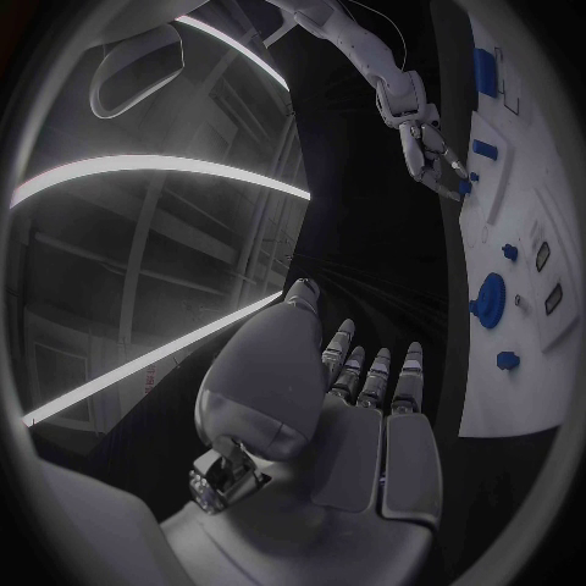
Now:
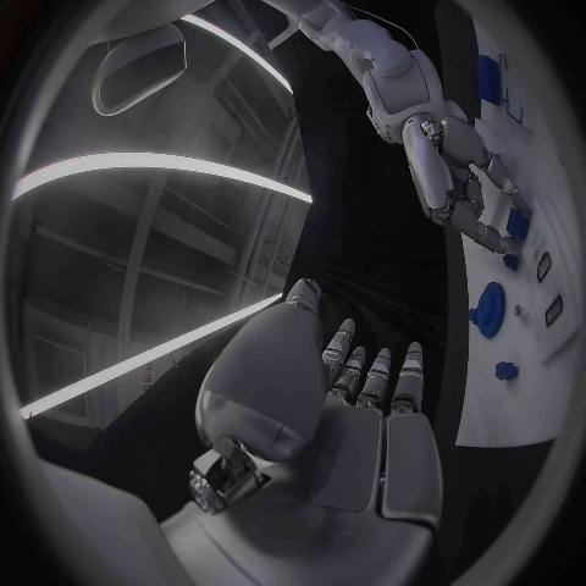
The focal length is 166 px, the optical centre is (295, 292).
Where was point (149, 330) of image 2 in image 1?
[150, 332]
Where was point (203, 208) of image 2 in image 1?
[201, 208]
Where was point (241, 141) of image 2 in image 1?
[238, 140]
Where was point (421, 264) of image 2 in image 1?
[421, 258]
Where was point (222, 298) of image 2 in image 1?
[223, 298]
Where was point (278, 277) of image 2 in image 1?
[278, 275]
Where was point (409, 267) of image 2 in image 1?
[409, 262]
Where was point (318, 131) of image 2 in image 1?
[315, 128]
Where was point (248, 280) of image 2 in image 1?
[248, 279]
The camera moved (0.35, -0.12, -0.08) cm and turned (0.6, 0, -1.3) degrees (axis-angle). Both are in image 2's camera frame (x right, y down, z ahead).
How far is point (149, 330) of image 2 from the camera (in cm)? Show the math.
Same point in image 1: (150, 332)
Lens distortion: too large to triangulate
Depth ≈ 170.9 cm
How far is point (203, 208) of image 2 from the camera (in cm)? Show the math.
Same point in image 1: (201, 208)
Lens distortion: too large to triangulate
Depth ≈ 202.8 cm
